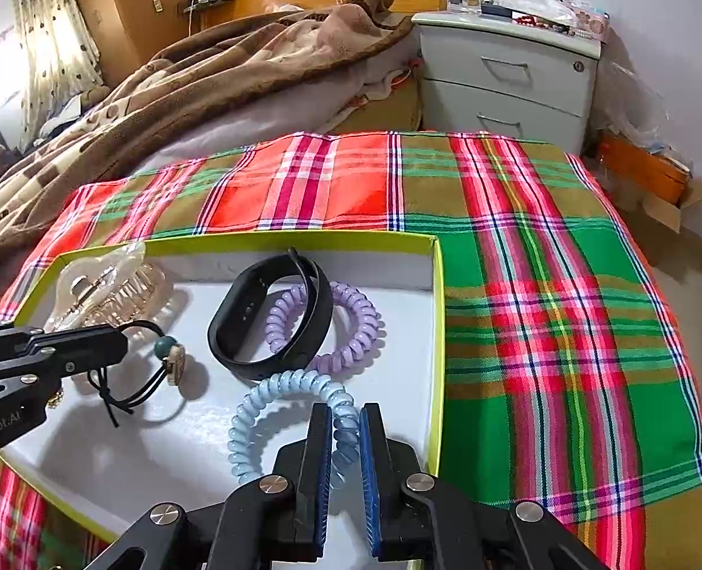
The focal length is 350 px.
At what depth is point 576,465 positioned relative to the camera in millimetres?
109

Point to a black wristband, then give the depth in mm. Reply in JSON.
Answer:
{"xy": [270, 315], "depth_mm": 167}

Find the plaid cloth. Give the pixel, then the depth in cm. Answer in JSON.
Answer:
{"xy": [545, 315], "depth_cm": 15.7}

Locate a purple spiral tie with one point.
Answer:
[345, 326]

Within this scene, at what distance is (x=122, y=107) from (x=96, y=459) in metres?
1.060

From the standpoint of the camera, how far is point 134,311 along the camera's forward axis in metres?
0.179

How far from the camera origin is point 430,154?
26.5cm

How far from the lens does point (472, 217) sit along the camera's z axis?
213 millimetres

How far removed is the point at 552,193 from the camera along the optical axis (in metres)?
0.224

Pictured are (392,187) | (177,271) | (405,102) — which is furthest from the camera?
(405,102)

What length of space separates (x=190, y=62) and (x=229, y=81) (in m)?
0.698

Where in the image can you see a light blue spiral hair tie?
(282, 401)

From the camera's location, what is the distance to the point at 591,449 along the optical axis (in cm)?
11.1

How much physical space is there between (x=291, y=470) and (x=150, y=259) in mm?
174

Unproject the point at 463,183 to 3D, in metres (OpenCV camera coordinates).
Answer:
(0.080, -0.074, 0.238)

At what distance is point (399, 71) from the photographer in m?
0.748

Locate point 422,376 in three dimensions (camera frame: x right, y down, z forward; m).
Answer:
(0.030, 0.038, 0.144)

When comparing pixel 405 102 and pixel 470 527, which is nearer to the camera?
pixel 470 527

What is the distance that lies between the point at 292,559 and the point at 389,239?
13.5cm

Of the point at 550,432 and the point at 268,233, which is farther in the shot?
the point at 268,233

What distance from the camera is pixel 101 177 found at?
1.385 ft
